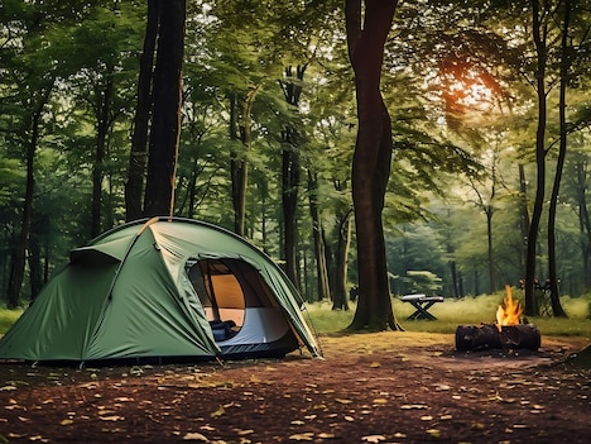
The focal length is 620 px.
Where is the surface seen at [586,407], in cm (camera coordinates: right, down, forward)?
(238, 152, 511)

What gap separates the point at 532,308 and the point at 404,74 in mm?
7271

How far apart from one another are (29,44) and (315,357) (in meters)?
14.1

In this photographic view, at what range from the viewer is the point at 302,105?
87.0 ft

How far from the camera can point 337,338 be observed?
38.6 feet

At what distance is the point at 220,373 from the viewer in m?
7.47

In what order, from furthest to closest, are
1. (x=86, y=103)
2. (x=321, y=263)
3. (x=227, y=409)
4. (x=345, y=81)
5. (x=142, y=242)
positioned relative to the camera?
(x=321, y=263), (x=86, y=103), (x=345, y=81), (x=142, y=242), (x=227, y=409)

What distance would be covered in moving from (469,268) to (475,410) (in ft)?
137

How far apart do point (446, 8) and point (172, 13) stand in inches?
289

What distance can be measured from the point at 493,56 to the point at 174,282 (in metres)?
11.0

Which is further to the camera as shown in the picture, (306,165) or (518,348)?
(306,165)

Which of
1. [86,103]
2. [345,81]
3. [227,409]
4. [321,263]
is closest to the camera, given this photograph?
[227,409]

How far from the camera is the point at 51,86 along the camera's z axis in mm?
19672

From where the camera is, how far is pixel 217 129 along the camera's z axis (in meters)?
26.6

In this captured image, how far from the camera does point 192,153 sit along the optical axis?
74.9 feet

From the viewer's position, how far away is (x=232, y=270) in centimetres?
1008

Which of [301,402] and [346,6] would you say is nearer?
[301,402]

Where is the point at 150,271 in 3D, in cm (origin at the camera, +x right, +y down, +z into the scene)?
(-193, 66, 836)

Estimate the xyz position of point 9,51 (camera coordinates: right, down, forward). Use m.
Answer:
(-8.53, -5.08, 18.66)

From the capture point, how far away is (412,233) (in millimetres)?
58144

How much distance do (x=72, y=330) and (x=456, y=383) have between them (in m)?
4.84

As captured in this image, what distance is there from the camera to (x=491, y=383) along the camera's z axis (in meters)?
6.64
